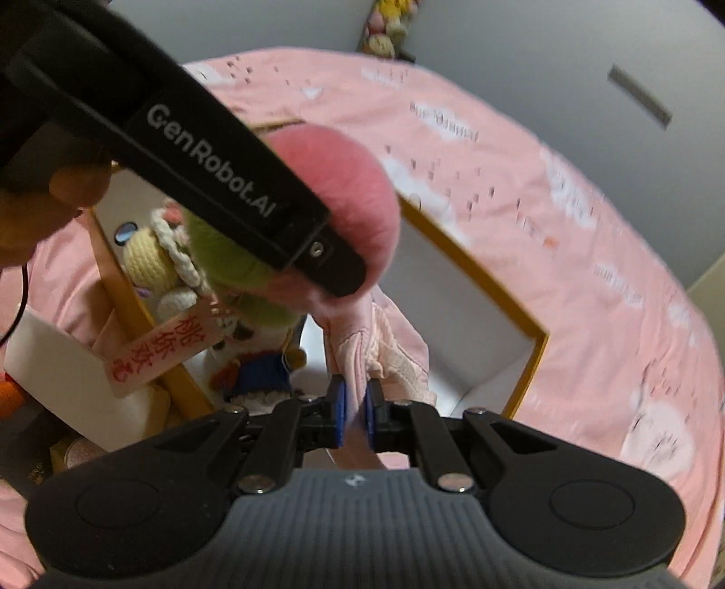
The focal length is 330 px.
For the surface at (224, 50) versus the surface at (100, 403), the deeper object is the surface at (224, 50).
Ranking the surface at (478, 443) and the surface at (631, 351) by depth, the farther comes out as the surface at (631, 351).
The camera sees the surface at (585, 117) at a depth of 1328 mm.
